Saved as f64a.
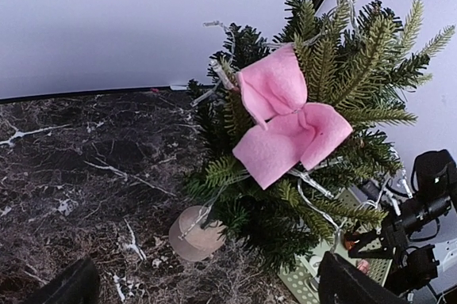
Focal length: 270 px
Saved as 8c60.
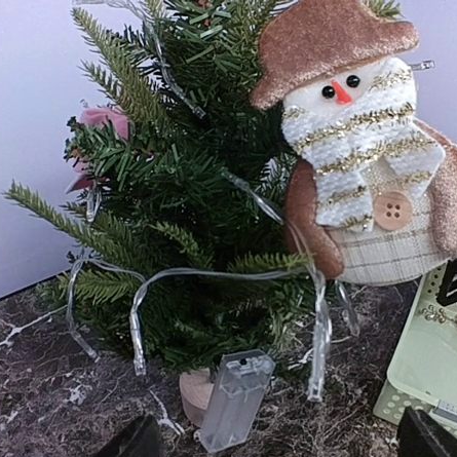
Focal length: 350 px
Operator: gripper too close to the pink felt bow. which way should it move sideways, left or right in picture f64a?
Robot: left
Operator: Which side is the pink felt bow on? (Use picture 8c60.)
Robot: left
